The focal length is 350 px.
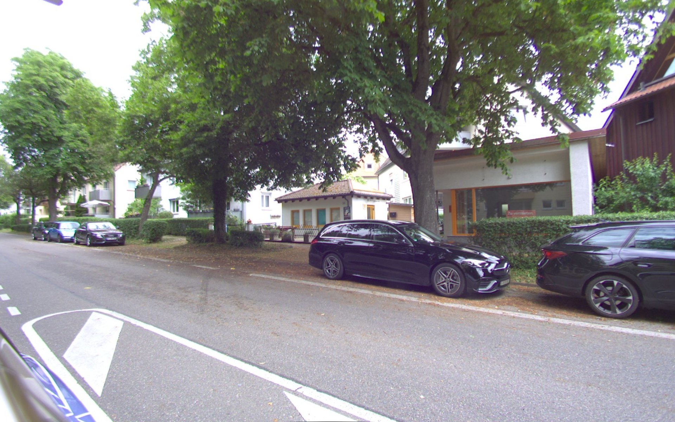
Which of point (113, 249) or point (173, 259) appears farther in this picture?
point (113, 249)

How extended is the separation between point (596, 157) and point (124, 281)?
1615cm

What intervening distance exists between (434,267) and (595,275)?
2.49 meters

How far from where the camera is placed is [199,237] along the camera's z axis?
723 inches

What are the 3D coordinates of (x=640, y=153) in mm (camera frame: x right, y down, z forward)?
(11575, -2065, 13156)

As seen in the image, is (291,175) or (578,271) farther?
(291,175)

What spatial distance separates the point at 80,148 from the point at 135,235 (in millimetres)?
14093

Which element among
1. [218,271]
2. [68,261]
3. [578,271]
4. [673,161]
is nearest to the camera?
[578,271]

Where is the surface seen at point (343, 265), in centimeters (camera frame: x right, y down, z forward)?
(27, 125, 817)

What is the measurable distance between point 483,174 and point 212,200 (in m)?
12.0

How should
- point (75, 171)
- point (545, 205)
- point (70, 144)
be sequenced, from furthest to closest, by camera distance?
point (75, 171)
point (70, 144)
point (545, 205)

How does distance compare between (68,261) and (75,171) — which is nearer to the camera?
(68,261)

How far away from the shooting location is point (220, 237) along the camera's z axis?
54.9 feet

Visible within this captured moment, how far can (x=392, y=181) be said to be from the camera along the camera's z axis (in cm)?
3443

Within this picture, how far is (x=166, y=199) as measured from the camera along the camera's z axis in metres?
34.8

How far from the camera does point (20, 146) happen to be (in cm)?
2905

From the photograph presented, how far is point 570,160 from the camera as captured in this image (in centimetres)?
1232

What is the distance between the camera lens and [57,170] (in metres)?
31.4

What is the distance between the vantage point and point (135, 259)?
1335 cm

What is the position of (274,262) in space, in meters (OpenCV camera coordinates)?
(-2.04, 1.81, 12.26)

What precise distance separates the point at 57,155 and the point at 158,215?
9.95 m

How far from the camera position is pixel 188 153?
12.0 meters

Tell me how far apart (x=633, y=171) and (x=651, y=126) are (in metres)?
1.68
